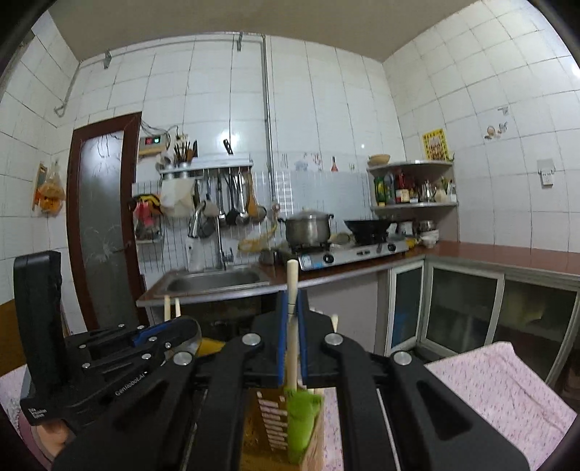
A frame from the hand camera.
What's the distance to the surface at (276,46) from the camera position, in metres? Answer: 1.406 metres
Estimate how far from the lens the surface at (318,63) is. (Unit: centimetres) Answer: 153.8 centimetres
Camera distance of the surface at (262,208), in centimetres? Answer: 139.2 centimetres
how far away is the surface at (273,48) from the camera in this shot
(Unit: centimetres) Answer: 140.1 centimetres
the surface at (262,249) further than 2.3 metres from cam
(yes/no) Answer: No
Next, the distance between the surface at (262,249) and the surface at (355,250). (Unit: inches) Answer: 23.8 inches
